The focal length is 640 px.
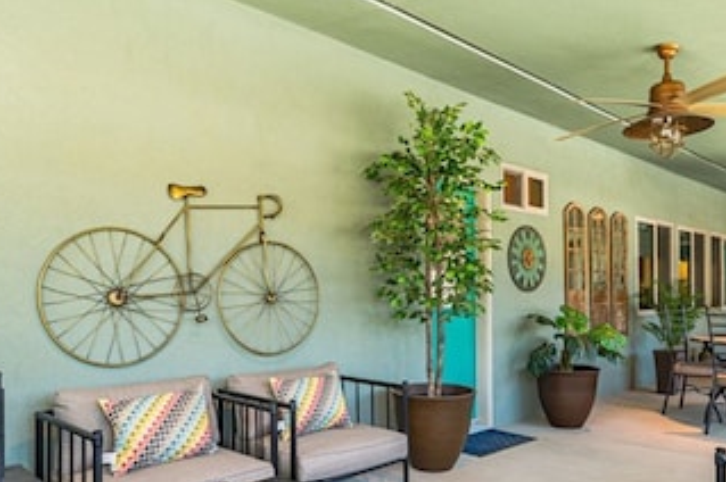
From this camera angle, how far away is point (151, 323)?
11.1ft

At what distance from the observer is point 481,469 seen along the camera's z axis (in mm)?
4158

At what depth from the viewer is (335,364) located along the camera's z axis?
12.9 feet

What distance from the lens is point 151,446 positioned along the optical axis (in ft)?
9.32

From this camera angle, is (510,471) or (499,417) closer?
(510,471)

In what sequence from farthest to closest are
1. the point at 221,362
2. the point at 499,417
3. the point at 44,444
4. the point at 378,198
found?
the point at 499,417 → the point at 378,198 → the point at 221,362 → the point at 44,444

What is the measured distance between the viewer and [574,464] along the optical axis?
4.24 m

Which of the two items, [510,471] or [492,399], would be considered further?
[492,399]

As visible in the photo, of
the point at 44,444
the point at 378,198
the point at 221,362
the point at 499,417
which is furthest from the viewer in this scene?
the point at 499,417

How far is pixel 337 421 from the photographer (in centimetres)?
357

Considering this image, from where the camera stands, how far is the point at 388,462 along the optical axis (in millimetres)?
3381

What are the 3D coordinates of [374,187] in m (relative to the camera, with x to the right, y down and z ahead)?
(0.09, -0.36, 4.51)

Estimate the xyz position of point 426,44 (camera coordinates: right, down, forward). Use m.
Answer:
(0.43, -1.26, 4.26)

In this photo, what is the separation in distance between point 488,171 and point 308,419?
2.91m

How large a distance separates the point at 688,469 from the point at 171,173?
12.4ft

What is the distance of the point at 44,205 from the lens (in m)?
3.04

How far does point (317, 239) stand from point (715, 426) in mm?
4030

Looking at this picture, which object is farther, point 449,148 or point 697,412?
point 697,412

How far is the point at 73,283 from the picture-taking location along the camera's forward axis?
311 centimetres

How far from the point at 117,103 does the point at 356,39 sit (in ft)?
5.35

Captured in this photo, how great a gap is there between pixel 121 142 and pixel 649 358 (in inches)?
268

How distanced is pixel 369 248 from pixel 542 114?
2366mm

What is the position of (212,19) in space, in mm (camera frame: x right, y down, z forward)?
(-809, -1198, 3691)
